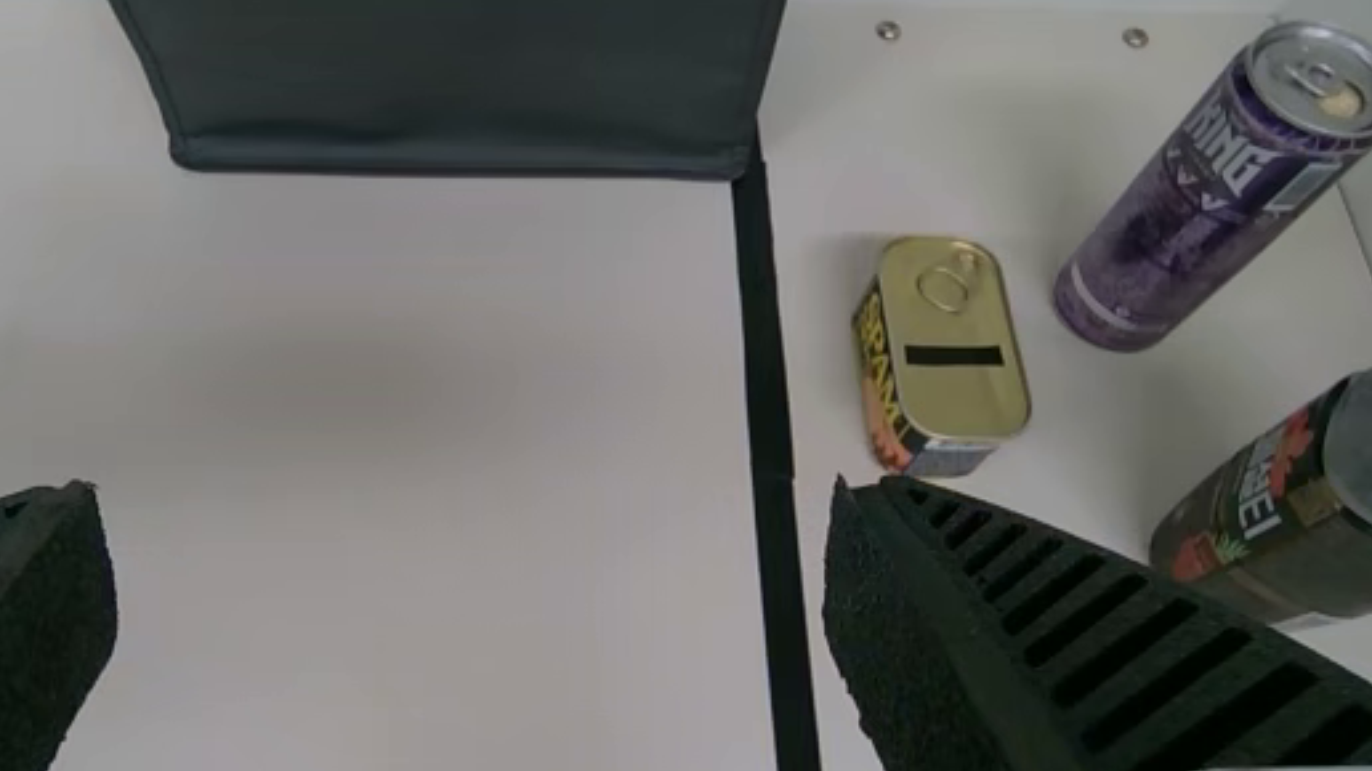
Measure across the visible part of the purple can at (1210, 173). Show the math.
True size ≈ 5.7 cm
Edge pixels: (1173, 136), (1274, 237)
Size in the image = √((1274 - 1173)² + (237 - 136)²) = 143 px
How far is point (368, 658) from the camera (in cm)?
43.4
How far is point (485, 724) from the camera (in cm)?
42.4
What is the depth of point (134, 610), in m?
0.441
